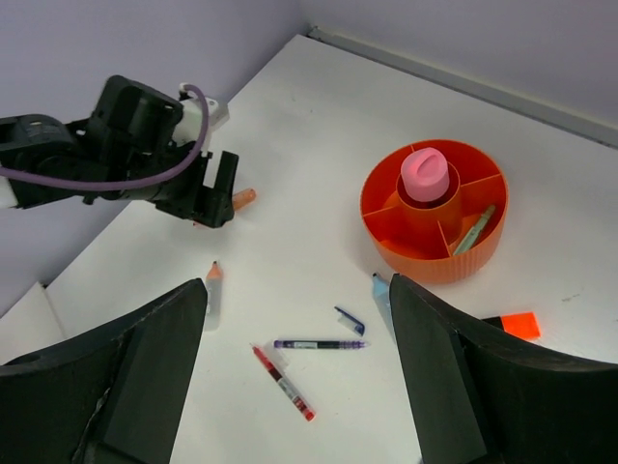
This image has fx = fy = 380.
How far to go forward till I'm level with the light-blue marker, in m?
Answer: approx. 0.167 m
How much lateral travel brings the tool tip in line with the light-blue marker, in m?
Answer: 0.091 m to the right
